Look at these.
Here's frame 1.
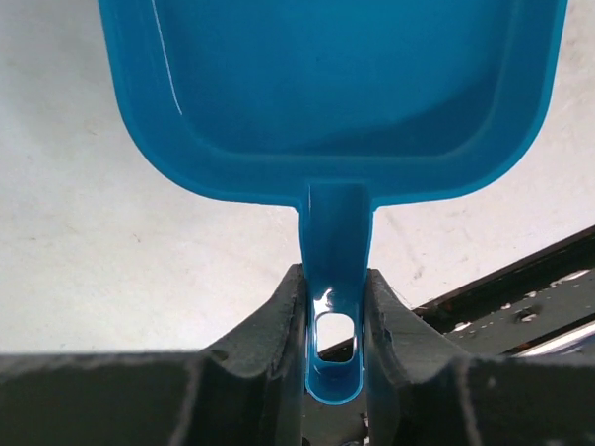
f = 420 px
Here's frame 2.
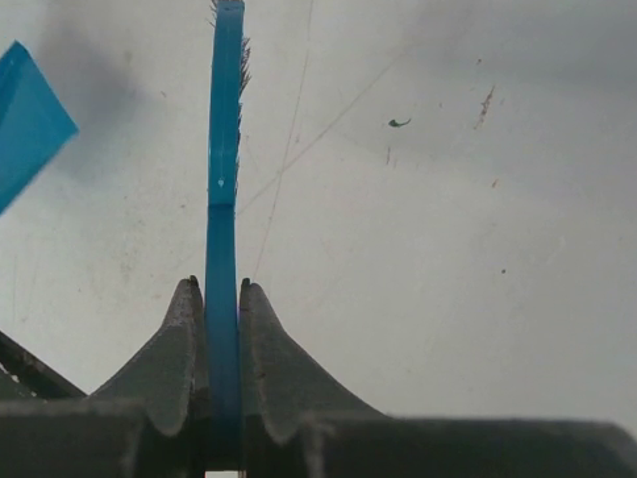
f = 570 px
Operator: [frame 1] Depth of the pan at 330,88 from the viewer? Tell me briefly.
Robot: Looks like 12.2 centimeters.
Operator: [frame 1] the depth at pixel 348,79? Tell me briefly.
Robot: The depth is 12.1 centimeters.
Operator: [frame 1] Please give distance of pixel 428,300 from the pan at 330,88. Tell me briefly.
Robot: roughly 17.2 centimeters
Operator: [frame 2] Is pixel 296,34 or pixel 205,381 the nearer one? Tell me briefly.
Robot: The nearer one is pixel 205,381.
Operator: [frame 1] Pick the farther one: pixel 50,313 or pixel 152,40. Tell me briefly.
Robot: Probably pixel 50,313.
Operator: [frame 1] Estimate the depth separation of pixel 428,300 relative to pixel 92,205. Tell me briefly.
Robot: Pixel 428,300 is 3.5 centimeters farther back.
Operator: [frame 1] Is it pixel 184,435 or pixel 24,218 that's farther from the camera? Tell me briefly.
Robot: Pixel 24,218 sits farther back.
